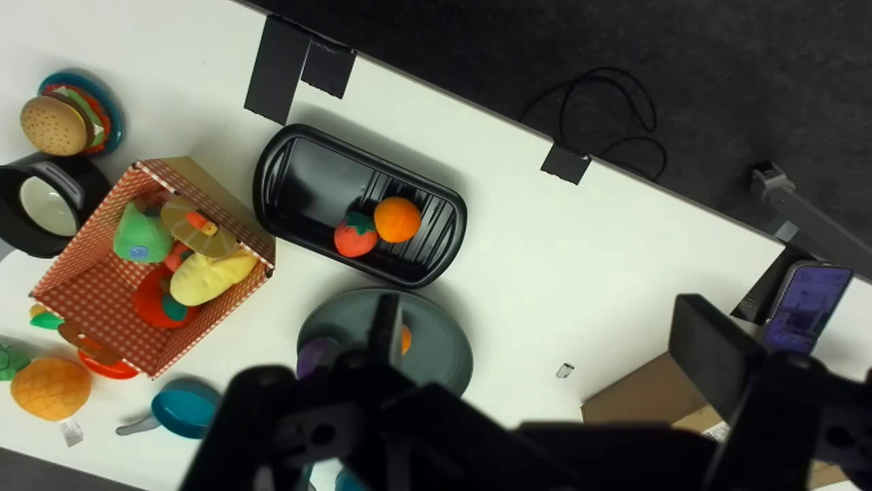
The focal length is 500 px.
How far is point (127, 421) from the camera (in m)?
0.86
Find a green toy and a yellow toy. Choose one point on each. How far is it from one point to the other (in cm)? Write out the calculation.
Green toy: pixel (144, 237), depth ≈ 57.1 cm
Yellow toy: pixel (207, 275), depth ≈ 58.7 cm
Difference across the image ≈ 7.8 cm
Depth difference = 58.7 − 57.1 = 1.6 cm
Straight-line distance = √(difference across the image² + depth difference²) = √(7.8² + 1.6²) = 8.0 cm
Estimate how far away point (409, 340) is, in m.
0.70
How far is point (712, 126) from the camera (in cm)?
132.0
